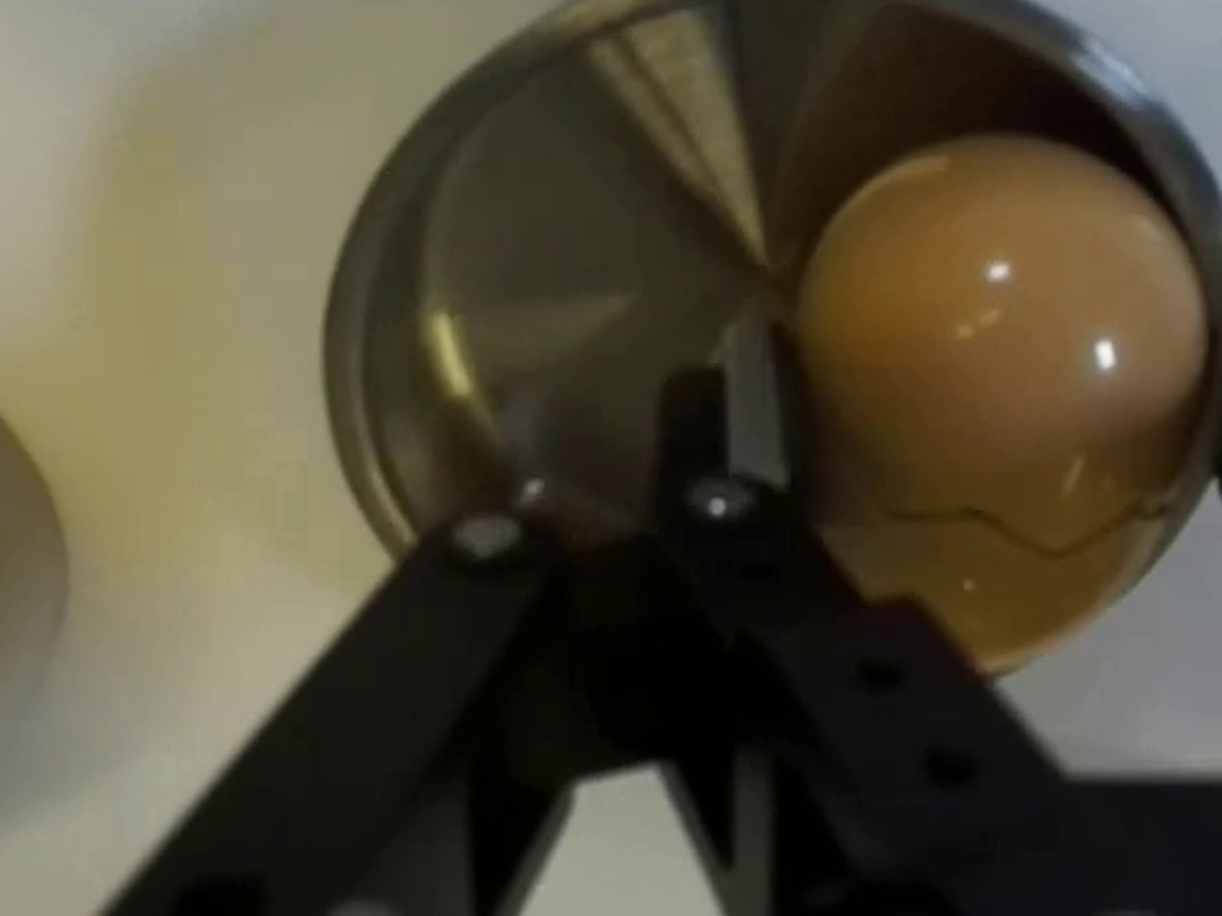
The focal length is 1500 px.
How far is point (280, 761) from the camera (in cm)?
9.4
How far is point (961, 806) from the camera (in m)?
0.085
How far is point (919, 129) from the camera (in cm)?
16.9
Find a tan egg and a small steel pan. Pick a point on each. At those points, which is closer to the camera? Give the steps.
Tan egg: pixel (1006, 331), depth ≈ 14.9 cm
Small steel pan: pixel (551, 209), depth ≈ 17.5 cm
Comparison: 14.9 < 17.5
Closer: tan egg
